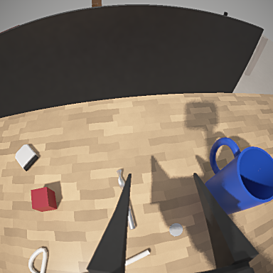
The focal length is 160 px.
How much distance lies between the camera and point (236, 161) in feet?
0.48

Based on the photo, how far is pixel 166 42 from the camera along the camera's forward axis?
20.82 inches

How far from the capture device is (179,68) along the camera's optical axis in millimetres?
641

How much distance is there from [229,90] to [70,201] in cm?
91.3

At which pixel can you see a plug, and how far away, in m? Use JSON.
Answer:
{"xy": [26, 157], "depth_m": 0.239}

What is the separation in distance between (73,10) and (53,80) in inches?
11.80

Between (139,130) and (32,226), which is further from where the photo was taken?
(139,130)

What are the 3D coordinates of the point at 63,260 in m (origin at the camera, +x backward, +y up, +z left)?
(-0.167, -0.173, 0.104)

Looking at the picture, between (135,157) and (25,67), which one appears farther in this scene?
(25,67)

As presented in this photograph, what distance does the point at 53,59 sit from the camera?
51.0 centimetres

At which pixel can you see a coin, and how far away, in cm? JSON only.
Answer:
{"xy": [176, 229], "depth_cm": 19.6}

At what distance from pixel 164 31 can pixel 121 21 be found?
0.15 meters

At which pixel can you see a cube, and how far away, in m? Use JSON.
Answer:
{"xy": [43, 199], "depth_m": 0.189}

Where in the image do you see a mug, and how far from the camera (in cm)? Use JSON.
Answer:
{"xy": [252, 176], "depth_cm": 18.1}

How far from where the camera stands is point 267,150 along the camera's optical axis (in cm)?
26.8

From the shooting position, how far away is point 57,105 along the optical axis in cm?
71.0

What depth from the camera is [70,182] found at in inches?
9.17

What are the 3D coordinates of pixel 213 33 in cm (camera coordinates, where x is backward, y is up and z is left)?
(-49.9, 40.1, -29.5)

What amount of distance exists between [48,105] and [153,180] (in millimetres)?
676

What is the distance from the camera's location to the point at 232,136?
0.935 feet

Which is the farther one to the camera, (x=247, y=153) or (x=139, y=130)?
(x=139, y=130)
